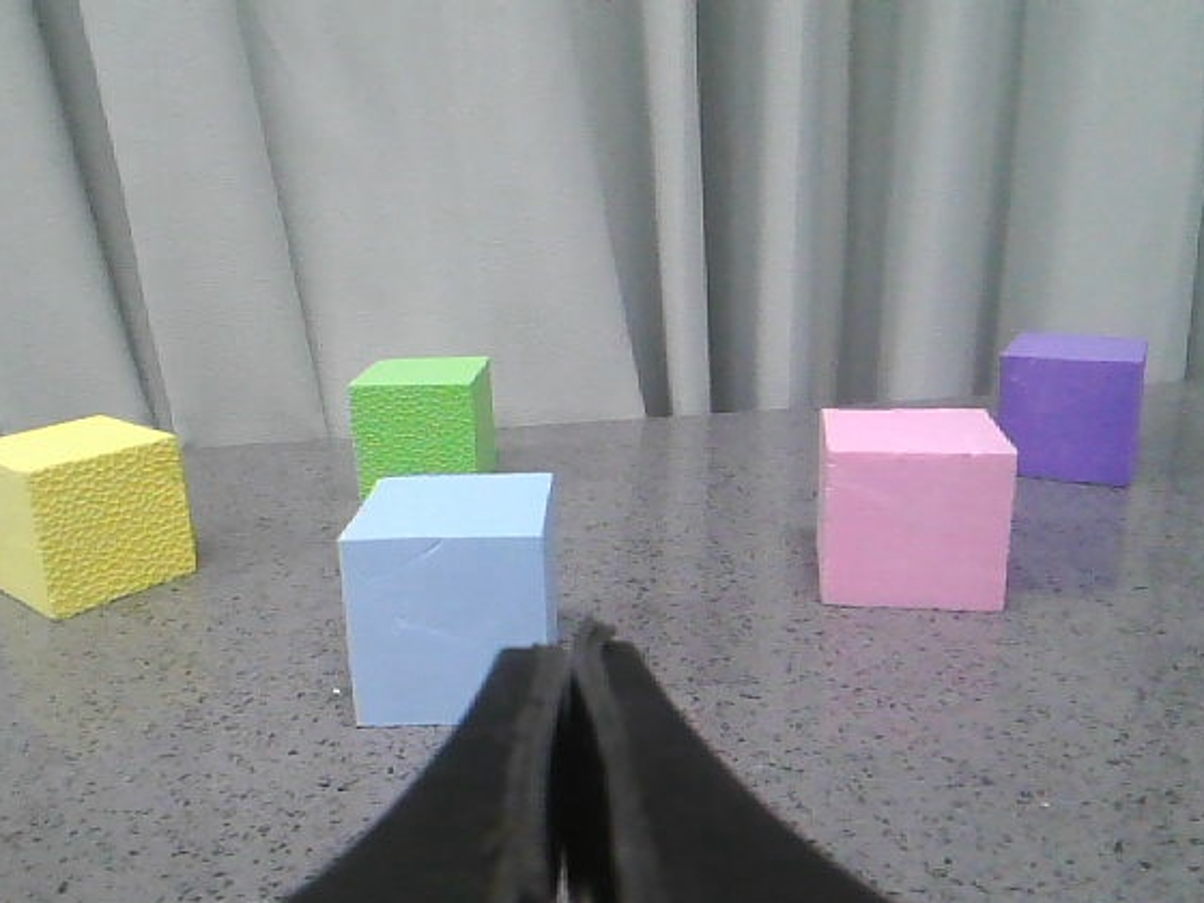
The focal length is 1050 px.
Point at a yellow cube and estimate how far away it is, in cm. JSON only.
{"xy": [80, 514], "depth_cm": 40.3}
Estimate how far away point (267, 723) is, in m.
0.324
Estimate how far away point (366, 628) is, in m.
0.310
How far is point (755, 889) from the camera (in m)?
0.069
